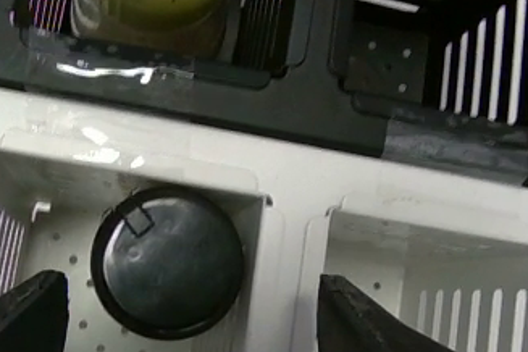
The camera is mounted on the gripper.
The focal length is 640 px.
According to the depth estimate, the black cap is 166mm from the camera.
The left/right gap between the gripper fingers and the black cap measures 6mm left.
